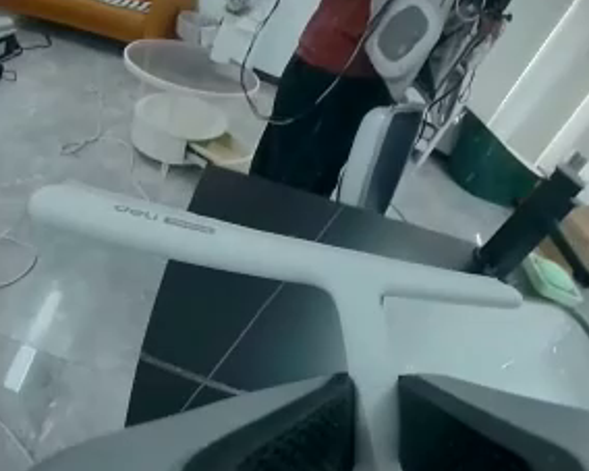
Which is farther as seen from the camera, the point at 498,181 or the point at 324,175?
the point at 498,181

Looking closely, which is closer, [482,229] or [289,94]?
[289,94]

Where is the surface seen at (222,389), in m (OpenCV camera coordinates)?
(-0.047, 0.095, 0.190)

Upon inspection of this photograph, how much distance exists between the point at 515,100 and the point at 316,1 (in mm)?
2419

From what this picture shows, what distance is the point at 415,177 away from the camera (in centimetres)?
256.8

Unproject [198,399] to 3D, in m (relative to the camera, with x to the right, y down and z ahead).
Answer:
(-0.061, 0.098, 0.182)

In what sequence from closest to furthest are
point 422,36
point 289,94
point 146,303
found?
1. point 422,36
2. point 289,94
3. point 146,303

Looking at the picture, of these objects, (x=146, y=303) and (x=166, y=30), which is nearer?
(x=146, y=303)

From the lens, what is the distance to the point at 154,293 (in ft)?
3.597

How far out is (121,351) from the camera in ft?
3.061

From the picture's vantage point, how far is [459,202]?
8.406 feet

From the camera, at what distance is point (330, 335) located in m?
0.244

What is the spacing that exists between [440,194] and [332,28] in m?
2.272

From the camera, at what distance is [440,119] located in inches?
78.12

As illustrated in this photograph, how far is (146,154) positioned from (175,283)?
142.2 cm

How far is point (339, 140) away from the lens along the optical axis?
76.9 cm

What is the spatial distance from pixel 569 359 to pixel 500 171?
293.0 centimetres

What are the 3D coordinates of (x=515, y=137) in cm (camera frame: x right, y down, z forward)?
(263.9, -120.8, 307.3)

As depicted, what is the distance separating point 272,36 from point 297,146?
2288mm

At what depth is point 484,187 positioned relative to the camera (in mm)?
2764

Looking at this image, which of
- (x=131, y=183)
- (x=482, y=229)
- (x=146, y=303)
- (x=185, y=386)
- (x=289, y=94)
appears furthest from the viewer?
(x=482, y=229)

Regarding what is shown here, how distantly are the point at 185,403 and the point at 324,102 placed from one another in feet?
2.270

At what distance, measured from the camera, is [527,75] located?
8.324ft
